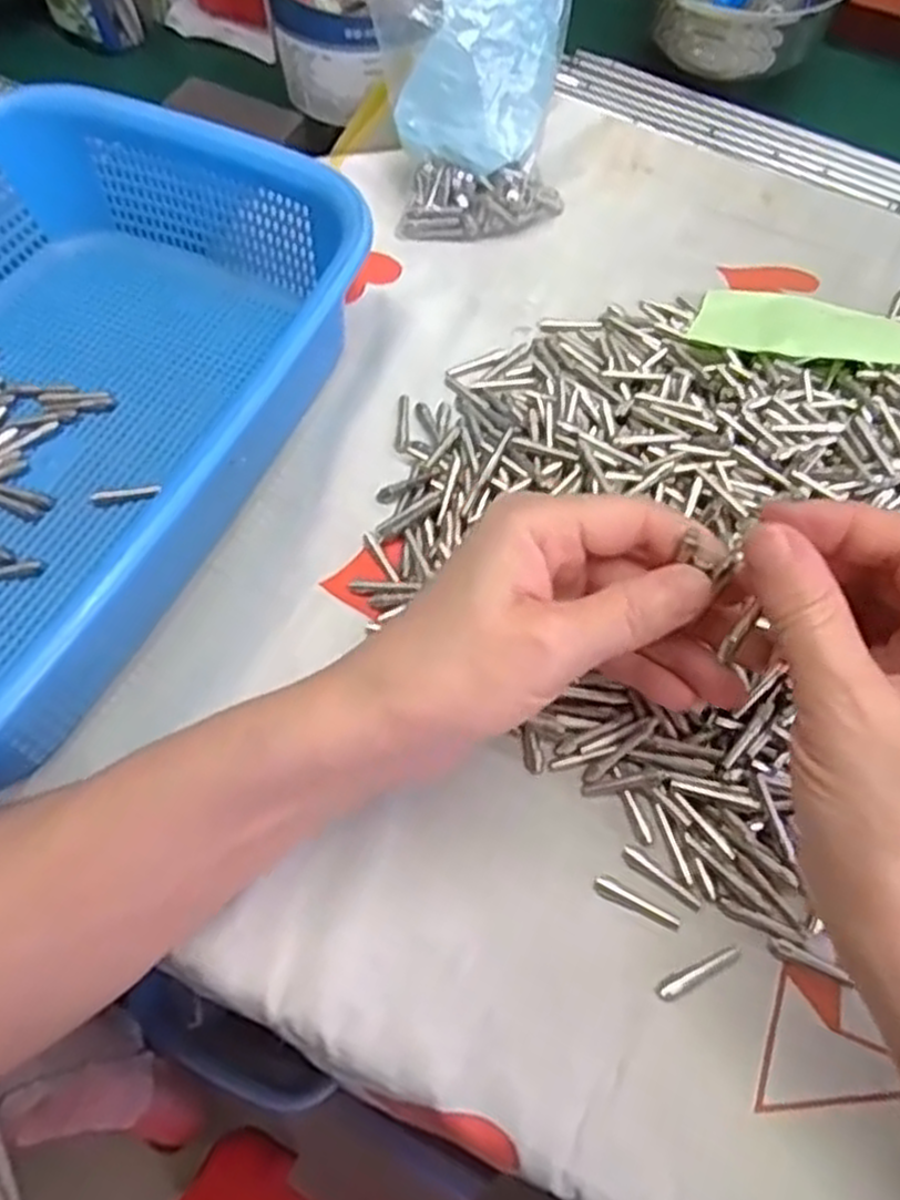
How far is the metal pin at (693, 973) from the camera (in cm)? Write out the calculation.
Endpoints: (657, 997), (739, 949)
Real size ≈ 3.0 cm
Size in the image = √((739 − 657)² + (997 − 949)²) = 95 px
Focal length ≈ 860 px
Distance = focal length × real size / size in the image = 860 × 3.0 / 95 = 27.2 cm
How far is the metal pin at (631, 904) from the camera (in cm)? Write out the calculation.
Endpoints: (594, 880), (677, 929)
Real size ≈ 3.1 cm
Size in the image = √((677 − 594)² + (929 − 880)²) = 96 px
Distance = focal length × real size / size in the image = 860 × 3.1 / 96 = 27.8 cm
